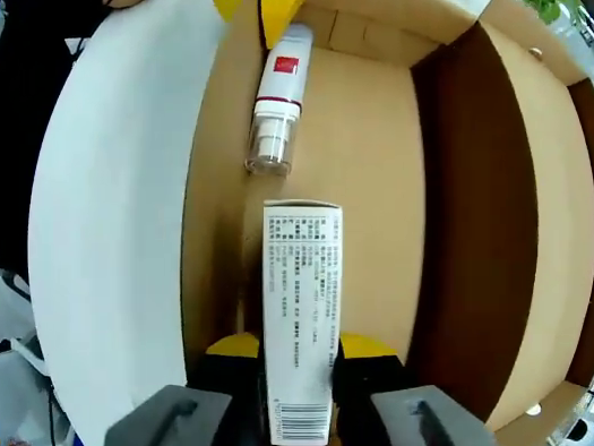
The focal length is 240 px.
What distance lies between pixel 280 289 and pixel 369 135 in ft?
0.444

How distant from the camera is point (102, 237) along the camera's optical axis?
143mm

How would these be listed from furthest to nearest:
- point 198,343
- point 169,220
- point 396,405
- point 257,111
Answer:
point 169,220, point 257,111, point 198,343, point 396,405

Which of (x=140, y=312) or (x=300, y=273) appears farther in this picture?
(x=140, y=312)

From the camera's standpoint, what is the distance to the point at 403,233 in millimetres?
162

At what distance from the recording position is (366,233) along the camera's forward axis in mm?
159

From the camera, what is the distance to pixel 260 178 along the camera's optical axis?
155 mm

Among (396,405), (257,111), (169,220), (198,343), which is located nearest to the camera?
(396,405)

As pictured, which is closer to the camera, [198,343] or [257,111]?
[198,343]

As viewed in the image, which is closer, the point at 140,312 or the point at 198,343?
the point at 198,343

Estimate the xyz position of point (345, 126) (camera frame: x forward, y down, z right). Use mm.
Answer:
(163, -71, 36)

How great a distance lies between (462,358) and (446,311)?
39 mm

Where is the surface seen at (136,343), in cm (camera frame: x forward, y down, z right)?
(14.0, 9.5, -12.6)

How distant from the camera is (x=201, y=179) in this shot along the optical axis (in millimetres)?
74

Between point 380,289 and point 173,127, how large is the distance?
7.62 inches

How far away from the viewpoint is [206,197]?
0.262 feet

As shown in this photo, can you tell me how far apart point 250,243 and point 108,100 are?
19.6 cm

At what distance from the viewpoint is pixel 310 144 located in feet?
0.524

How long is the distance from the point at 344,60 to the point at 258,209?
0.147 m

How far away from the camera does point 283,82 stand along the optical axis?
130mm

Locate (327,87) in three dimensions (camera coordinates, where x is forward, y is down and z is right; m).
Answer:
(0.164, -0.105, 0.025)

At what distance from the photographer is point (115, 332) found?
0.453 feet

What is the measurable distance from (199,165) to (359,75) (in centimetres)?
16.6
